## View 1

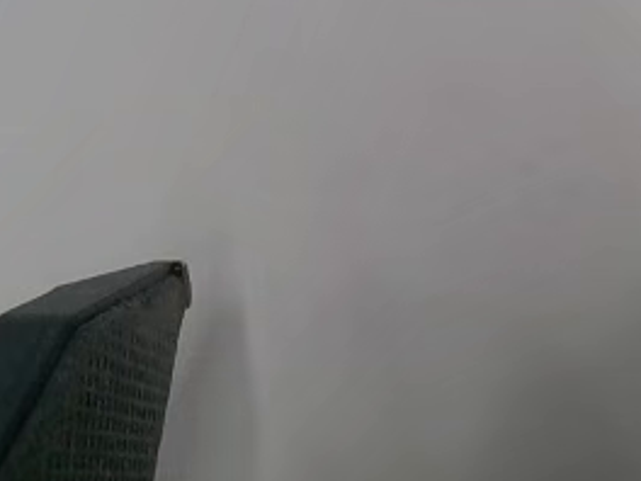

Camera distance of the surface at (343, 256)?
4.9 inches
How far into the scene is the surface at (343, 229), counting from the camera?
5.0 inches
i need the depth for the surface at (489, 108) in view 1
5.4 inches
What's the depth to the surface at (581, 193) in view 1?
5.1 inches
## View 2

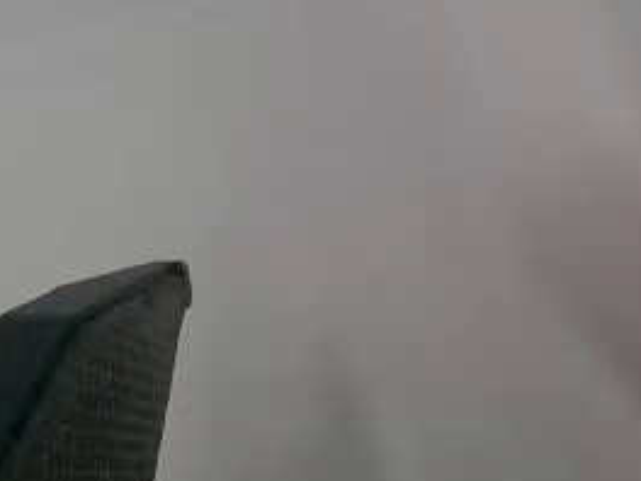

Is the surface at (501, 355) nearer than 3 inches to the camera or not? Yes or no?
No
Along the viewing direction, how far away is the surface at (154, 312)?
3.8 inches
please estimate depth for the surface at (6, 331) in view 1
3.0 inches
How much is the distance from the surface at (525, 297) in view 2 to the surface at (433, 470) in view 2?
1.5 inches
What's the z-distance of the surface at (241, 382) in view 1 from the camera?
4.5 inches
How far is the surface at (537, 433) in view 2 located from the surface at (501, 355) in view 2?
0.6 inches
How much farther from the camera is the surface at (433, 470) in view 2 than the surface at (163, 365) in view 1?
2.1 inches
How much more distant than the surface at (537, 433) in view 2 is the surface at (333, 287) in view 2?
0.9 inches
